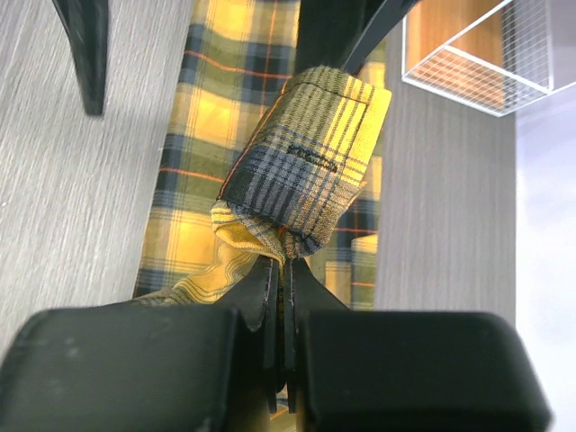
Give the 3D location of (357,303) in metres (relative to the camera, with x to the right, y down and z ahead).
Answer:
(0.078, 0.100, 0.400)

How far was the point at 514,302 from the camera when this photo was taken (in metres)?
0.52

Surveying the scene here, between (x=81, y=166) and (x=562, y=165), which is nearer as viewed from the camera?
(x=81, y=166)

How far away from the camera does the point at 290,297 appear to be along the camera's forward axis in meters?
0.09

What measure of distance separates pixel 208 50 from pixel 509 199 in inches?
19.18

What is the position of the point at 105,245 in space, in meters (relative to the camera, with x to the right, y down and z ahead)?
(-0.175, 0.028, 0.334)

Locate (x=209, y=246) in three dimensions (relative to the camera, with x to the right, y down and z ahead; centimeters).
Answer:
(-7.8, 3.0, 34.1)

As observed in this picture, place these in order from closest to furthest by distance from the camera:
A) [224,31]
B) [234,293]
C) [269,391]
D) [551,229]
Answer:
[269,391], [234,293], [224,31], [551,229]

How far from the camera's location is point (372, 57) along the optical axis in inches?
18.42

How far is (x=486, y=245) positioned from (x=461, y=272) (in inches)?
2.60

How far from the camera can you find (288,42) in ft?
1.33

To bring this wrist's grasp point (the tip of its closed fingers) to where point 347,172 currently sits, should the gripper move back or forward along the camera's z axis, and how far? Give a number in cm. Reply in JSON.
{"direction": "back", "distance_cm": 3.0}

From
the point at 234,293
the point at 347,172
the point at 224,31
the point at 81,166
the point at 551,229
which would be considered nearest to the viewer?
the point at 234,293

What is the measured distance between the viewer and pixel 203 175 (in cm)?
35.3

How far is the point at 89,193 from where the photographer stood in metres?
0.34

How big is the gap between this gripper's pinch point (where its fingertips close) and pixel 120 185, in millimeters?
261

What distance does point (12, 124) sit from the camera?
322 mm

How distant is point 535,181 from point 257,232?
56.5 centimetres

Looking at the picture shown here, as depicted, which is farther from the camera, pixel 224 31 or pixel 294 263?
pixel 224 31

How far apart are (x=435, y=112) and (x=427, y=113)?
16mm

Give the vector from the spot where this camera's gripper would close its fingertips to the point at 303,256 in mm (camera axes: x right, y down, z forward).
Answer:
(8, -4, -24)

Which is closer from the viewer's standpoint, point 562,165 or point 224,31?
point 224,31

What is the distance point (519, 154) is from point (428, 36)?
0.786 feet

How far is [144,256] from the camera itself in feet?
1.07

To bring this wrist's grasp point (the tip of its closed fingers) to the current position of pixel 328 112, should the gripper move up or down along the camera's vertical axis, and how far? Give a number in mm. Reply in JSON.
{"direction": "up", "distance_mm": 53}

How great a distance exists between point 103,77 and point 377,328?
0.13 meters

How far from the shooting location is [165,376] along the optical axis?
31 millimetres
